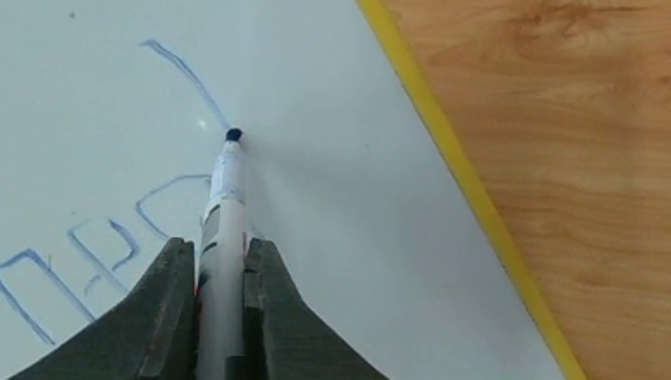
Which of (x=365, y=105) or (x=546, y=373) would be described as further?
(x=546, y=373)

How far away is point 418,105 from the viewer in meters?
0.182

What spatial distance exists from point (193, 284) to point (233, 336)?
0.018 meters

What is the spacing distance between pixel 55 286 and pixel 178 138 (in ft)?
0.178

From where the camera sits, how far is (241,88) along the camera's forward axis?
174 millimetres

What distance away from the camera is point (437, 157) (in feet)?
0.619

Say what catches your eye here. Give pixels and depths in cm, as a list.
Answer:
- marker (226,202): 15.4 cm

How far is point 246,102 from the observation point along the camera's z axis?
176mm

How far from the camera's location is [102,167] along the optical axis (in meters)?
0.178

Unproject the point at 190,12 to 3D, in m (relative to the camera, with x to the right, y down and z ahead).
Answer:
(-0.033, -0.041, 0.165)

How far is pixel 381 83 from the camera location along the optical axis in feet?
0.584

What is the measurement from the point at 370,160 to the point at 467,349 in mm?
66

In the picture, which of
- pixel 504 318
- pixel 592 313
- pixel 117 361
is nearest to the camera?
pixel 117 361

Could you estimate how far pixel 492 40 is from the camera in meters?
0.364

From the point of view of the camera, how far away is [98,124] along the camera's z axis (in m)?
0.173

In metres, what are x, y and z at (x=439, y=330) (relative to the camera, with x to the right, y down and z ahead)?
(0.028, 0.039, 0.210)

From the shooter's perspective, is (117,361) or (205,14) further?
(205,14)

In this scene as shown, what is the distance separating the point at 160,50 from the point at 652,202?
0.759 feet
